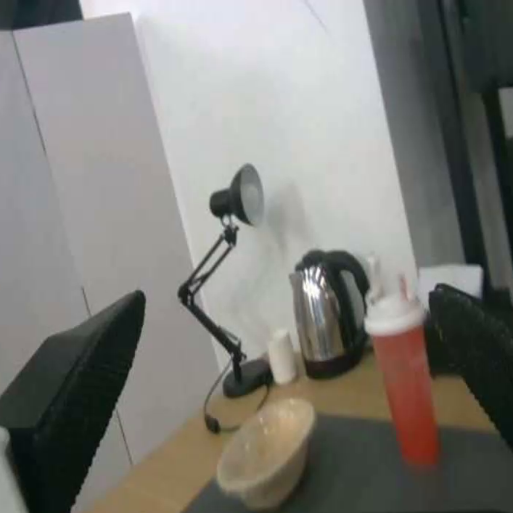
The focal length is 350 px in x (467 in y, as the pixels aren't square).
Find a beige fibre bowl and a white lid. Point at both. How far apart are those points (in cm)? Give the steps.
Beige fibre bowl: pixel (265, 456), depth: about 64.2 cm
White lid: pixel (393, 314), depth: about 51.3 cm
Difference in the image plane: about 27.8 cm
Depth difference = 64.2 - 51.3 = 12.9 cm
Straight-line distance = sqrt(difference in the image plane^2 + depth difference^2) = sqrt(27.8^2 + 12.9^2) = 30.6 cm
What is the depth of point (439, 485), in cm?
49.4
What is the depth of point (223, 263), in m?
1.287
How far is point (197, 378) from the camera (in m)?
1.411
